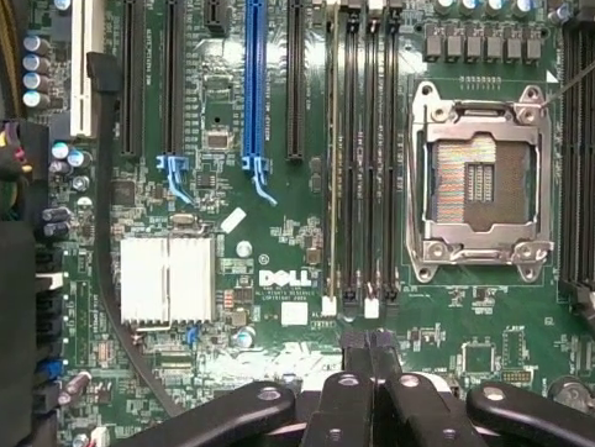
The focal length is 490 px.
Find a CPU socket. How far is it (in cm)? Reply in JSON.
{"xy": [479, 154], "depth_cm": 25.1}
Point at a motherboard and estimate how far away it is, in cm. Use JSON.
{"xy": [349, 153], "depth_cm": 24.7}
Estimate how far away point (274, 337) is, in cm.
24.9
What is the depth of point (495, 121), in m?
0.249
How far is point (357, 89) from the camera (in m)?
0.248
